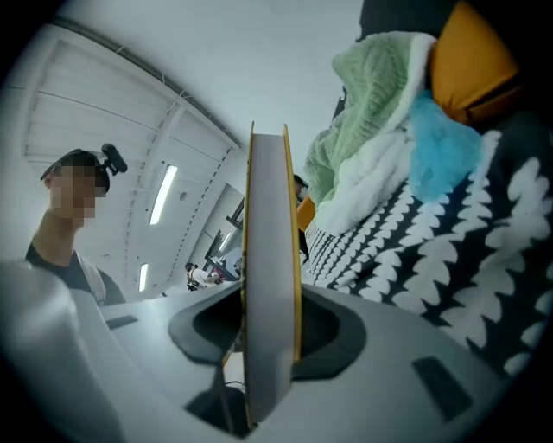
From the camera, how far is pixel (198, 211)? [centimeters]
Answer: about 340.8 centimeters
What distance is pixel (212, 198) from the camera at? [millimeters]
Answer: about 3298 millimeters
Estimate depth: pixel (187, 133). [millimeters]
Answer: about 1730 millimeters
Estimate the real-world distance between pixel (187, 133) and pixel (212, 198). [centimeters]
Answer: about 179.6 centimeters
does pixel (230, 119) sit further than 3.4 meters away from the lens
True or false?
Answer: false
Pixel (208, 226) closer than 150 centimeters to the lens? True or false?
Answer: false
